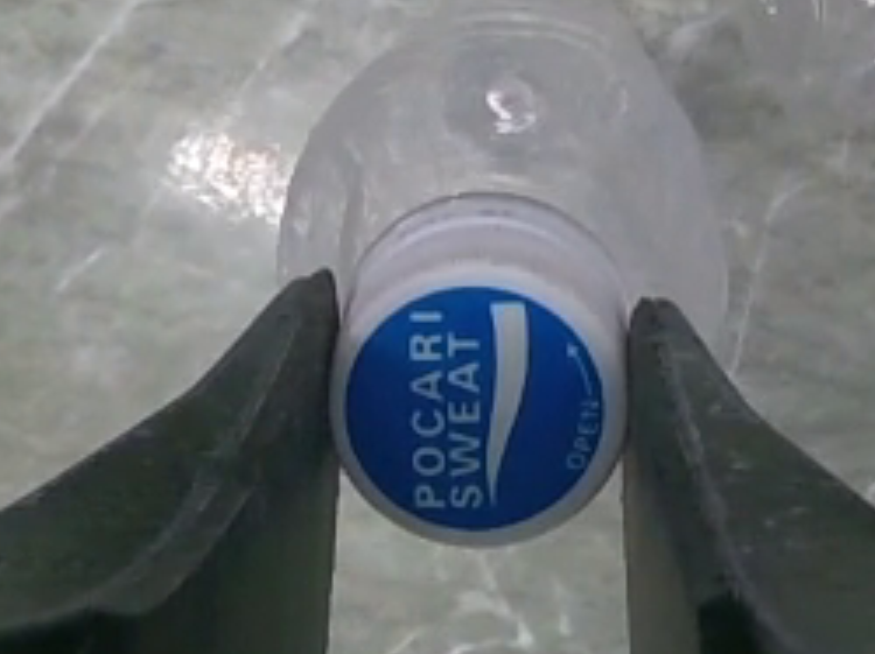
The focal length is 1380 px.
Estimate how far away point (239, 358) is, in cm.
11.8
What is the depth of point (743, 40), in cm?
34.5
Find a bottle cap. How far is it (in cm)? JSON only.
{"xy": [477, 365], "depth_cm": 12.5}
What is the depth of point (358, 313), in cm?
12.9
